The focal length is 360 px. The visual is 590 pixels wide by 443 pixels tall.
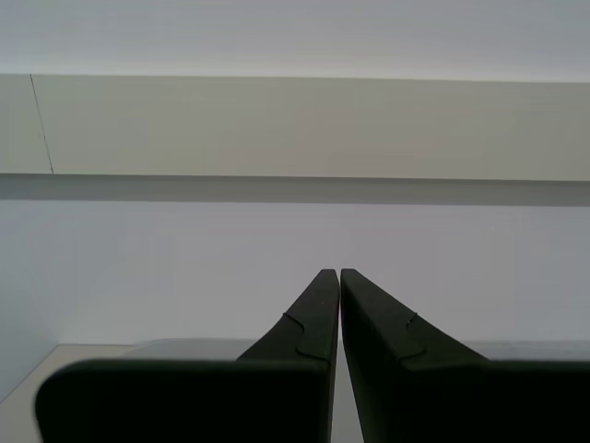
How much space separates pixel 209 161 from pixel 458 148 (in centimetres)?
30.2

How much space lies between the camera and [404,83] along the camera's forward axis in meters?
0.41

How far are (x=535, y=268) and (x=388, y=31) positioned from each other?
0.40 m

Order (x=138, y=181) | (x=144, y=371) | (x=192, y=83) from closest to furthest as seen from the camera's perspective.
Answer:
(x=144, y=371), (x=192, y=83), (x=138, y=181)

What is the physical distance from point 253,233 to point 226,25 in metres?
0.26

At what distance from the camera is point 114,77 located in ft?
1.32

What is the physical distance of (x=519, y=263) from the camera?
0.54 metres

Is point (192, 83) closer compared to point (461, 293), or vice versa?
point (192, 83)

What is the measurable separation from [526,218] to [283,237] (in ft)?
1.15

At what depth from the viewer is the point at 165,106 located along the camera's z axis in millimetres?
415

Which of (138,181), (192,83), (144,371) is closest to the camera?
(144,371)

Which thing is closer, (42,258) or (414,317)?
(414,317)

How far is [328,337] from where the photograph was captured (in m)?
0.06

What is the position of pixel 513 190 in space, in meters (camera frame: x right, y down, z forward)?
(0.291, -0.047, 0.496)

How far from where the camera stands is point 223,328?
22.69 inches

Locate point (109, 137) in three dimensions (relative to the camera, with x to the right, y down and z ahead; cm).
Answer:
(-23.1, -10.5, 42.7)

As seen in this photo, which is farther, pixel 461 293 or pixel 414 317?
pixel 461 293

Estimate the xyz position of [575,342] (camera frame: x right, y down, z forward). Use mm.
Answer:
(446, 193, 584)

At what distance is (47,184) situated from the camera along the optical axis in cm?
49.2

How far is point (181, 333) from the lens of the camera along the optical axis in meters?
0.58

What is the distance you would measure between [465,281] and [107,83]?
21.58 inches

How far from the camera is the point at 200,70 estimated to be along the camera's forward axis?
427 millimetres

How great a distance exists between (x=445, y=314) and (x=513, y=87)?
33.9 centimetres
